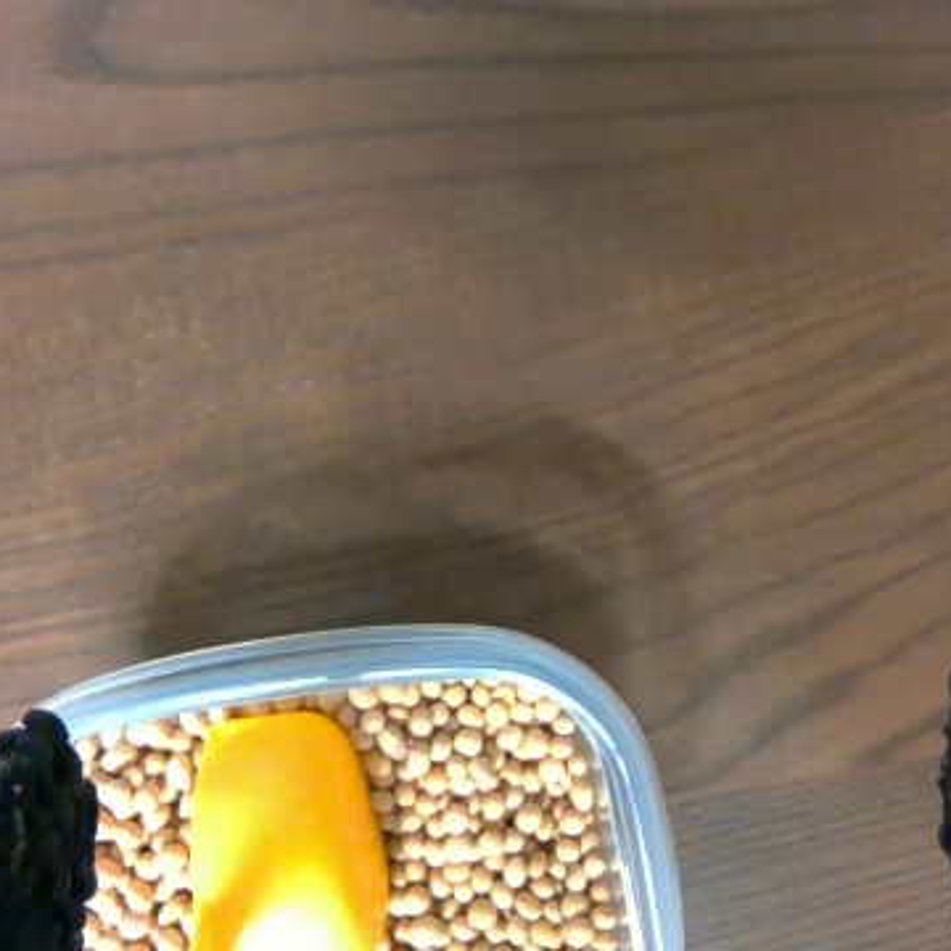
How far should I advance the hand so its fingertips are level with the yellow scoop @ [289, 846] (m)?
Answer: 0.058 metres.
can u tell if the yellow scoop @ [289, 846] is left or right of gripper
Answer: Left.
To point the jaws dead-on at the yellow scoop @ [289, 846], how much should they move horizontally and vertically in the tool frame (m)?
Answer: 0.042 metres left; 0.075 metres down.
